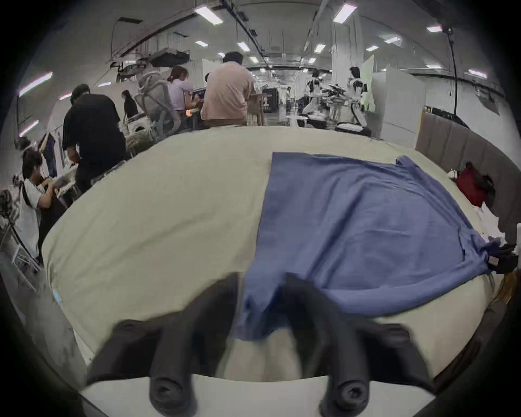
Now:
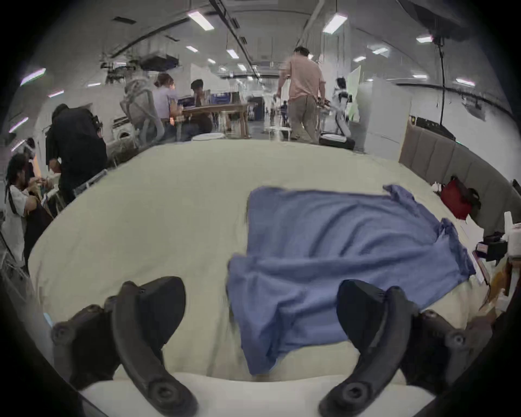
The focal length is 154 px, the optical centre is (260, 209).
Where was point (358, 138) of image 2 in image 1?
[375, 127]
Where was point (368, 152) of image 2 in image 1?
[384, 139]
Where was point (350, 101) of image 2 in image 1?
[365, 90]
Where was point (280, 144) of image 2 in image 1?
[296, 128]
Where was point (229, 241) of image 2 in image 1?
[251, 205]
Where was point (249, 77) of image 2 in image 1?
[262, 69]
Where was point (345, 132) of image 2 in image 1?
[361, 122]
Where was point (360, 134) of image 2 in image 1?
[376, 124]
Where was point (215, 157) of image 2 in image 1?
[233, 140]
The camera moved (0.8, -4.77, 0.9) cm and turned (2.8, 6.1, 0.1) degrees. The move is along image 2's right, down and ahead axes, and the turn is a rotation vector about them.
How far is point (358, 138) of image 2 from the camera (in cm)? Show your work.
Match in image 1: (375, 127)
Lens distortion: too large to triangulate
Estimated depth: about 270.9 cm
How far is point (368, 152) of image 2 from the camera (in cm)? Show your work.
Match in image 1: (384, 139)
Lens distortion: too large to triangulate
Estimated depth: about 256.3 cm
